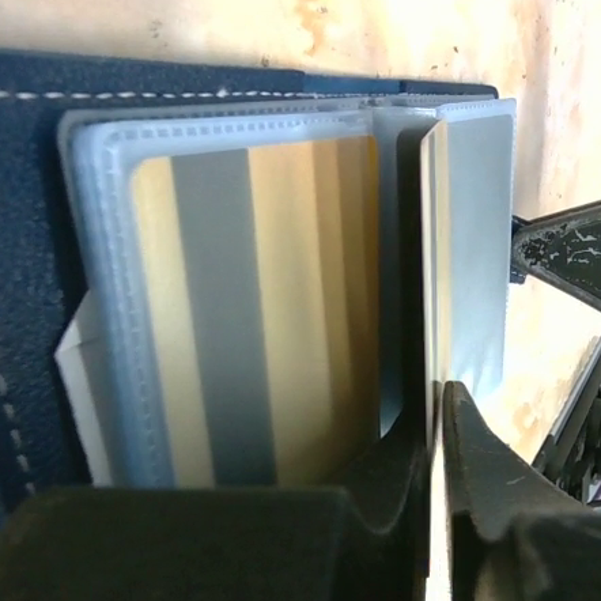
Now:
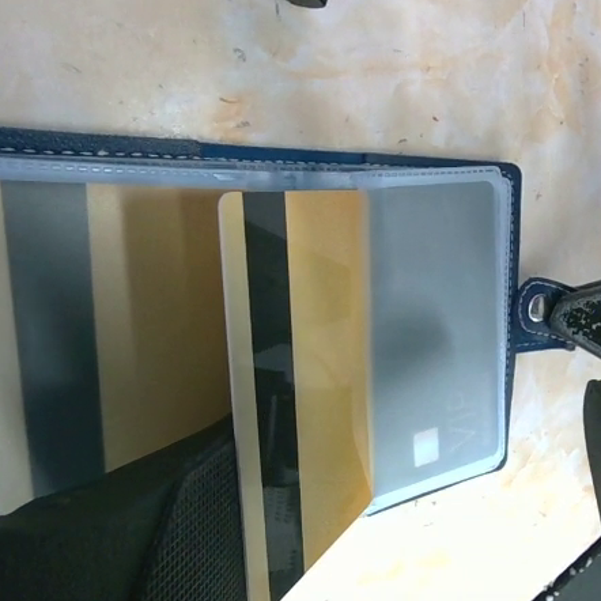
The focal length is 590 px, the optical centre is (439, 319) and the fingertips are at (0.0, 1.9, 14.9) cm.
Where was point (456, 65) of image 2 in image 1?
[470, 1]
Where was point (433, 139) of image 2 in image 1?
[453, 70]
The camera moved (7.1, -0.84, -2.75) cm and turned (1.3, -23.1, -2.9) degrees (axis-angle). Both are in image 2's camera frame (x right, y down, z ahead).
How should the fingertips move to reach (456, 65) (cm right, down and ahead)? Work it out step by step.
Match in image 1: (470, 1)
Lens distortion: small
With the camera's turn undone = (470, 1) rotated by (-1.3, 23.1, 2.9) degrees = (744, -9)
Disparity in x = 744 - 456 = 288 px
Pixels from centre = 744 - 439 = 305 px
Depth = (focal length * move right - pixels from centre * move ahead) / disparity = (590 * 7.1 - 305 * (-2.75)) / 288 = (4189 - (-838.75)) / 288 = 5027.75 / 288 = 17.5 cm
Right of the camera = (x - centre x) * depth / focal length = (456 - 439) * 17.5 / 590 = 0.5 cm
Down from the camera = (y - centre y) * depth / focal length = (65 - 319) * 17.5 / 590 = -7.5 cm
Offset = (right, down, depth) - fingertips = (0.5, -7.5, 17.5) - (0.0, 1.9, 14.9) = (0.5, -9.4, 2.6) cm
Would closing now pinch that exact spot? no
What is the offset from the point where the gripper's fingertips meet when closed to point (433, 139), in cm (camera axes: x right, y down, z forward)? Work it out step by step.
Match in image 1: (453, 70)
Lens distortion: small
With the camera's turn undone = (453, 70) rotated by (-1.3, 23.1, 2.9) degrees = (720, 69)
Disparity in x = 720 - 433 = 287 px
Pixels from centre = 720 - 439 = 281 px
Depth = (focal length * move right - pixels from centre * move ahead) / disparity = (590 * 7.1 - 281 * (-2.75)) / 287 = (4189 - (-772.75)) / 287 = 4961.75 / 287 = 17.3 cm
Right of the camera = (x - centre x) * depth / focal length = (433 - 439) * 17.3 / 590 = -0.2 cm
Down from the camera = (y - centre y) * depth / focal length = (139 - 319) * 17.3 / 590 = -5.3 cm
Offset = (right, down, depth) - fingertips = (-0.2, -5.3, 17.3) - (0.0, 1.9, 14.9) = (-0.2, -7.2, 2.4) cm
Would closing now pinch that exact spot? no
